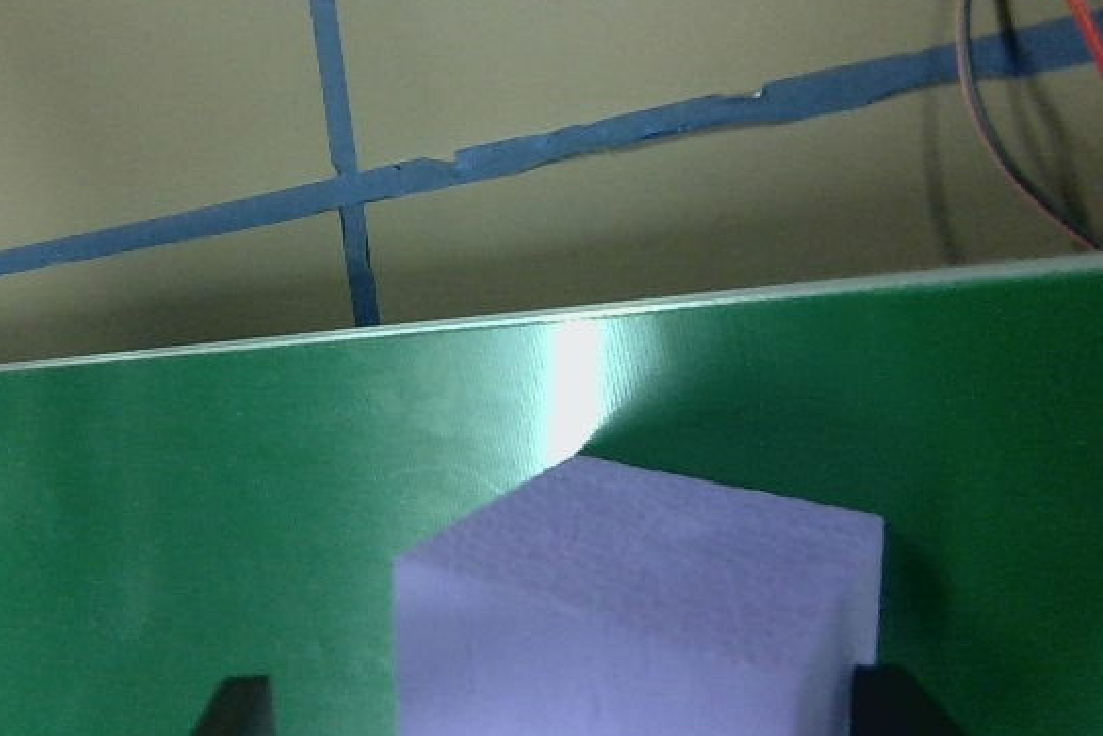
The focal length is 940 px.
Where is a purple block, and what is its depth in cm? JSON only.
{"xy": [646, 659], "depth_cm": 12.6}
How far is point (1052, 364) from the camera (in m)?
0.140
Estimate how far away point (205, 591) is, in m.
0.255
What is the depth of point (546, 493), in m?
0.168
